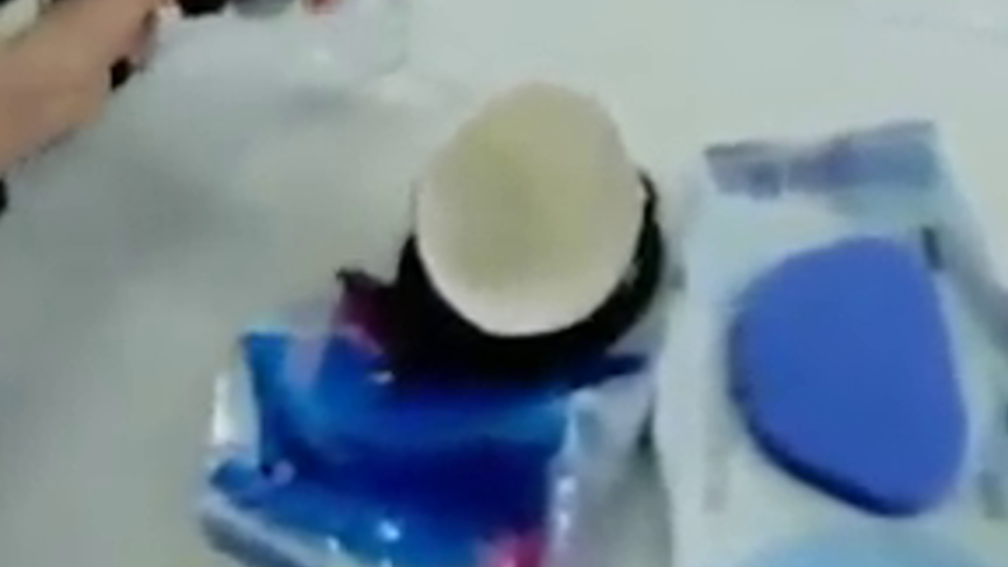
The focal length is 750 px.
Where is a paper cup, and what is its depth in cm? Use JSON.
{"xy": [533, 201], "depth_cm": 22.3}
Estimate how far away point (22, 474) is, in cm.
24.2
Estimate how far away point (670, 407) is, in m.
0.22
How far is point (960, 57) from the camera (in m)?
0.38
